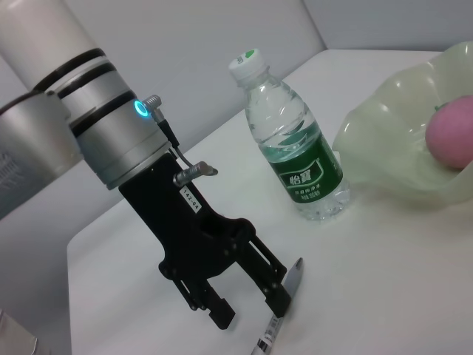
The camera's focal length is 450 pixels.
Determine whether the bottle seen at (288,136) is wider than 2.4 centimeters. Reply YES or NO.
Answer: YES
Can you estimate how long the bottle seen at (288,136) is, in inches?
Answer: 7.1 inches
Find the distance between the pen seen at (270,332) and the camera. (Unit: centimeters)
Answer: 35.9 centimeters
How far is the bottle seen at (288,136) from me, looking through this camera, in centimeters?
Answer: 40.2 centimeters
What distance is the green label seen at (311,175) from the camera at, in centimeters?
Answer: 41.8 centimeters
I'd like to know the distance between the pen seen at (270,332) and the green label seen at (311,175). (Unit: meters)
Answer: 0.145 meters
